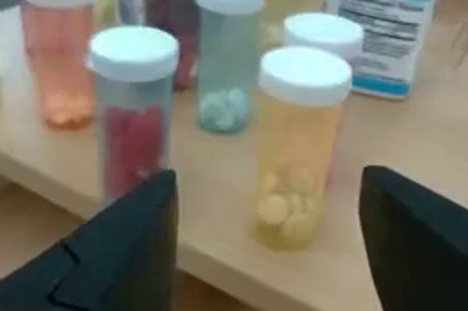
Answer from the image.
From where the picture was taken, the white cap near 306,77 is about 16.2 cm away.
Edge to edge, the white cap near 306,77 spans 2.6 cm.
